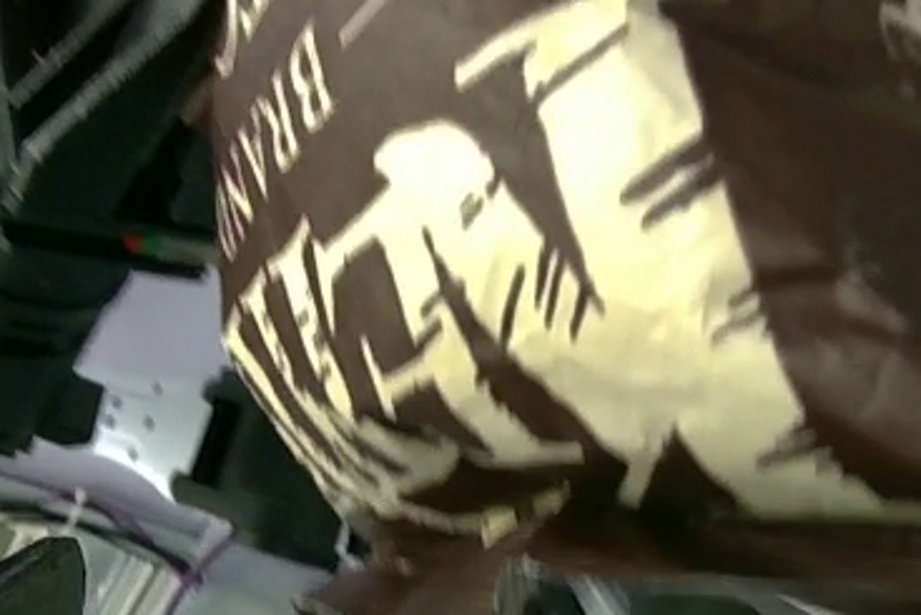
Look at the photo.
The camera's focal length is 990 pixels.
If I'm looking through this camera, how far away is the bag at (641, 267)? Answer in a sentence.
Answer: As far as I can tell, the bag is 8.7cm from the camera.
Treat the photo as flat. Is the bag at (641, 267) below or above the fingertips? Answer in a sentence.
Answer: In the photo, the bag at (641, 267) is above the fingertips.
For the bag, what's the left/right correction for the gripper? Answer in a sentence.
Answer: The TCP must translate sideways to align with the bag, by 2.6cm right.
